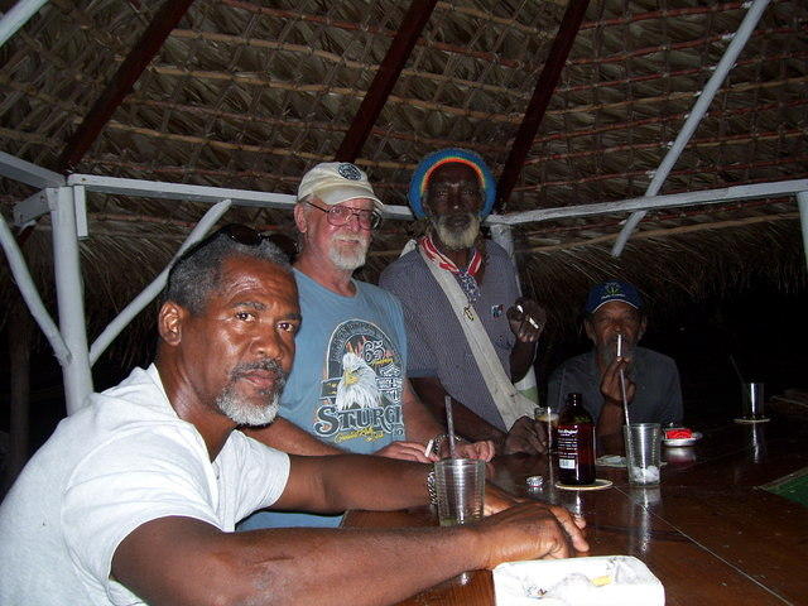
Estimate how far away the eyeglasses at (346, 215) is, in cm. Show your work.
Endpoints: (307, 205), (381, 215)
True size ≈ 17.1 cm
Size in pixels = √((381 - 307)² + (215 - 205)²) = 75 px
Focal length ≈ 840 px
Distance from the camera = focal length × true size / size in pixels = 840 × 17.1 / 75 = 191.5 cm
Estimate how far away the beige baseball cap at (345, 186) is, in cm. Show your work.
Endpoints: (296, 195), (383, 205)
True size ≈ 20.2 cm
Size in pixels = √((383 - 296)² + (205 - 195)²) = 88 px
Distance from the camera = focal length × true size / size in pixels = 840 × 20.2 / 88 = 192.8 cm
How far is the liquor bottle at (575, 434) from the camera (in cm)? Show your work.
Endpoints: (573, 393), (577, 486)
True size ≈ 16.5 cm
Size in pixels = √((577 - 573)² + (486 - 393)²) = 93 px
Distance from the camera = focal length × true size / size in pixels = 840 × 16.5 / 93 = 149.0 cm
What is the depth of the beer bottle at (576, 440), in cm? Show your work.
Endpoints: (574, 393), (576, 487)
True size ≈ 16.6 cm
Size in pixels = √((576 - 574)² + (487 - 393)²) = 94 px
Distance from the camera = focal length × true size / size in pixels = 840 × 16.6 / 94 = 148.3 cm
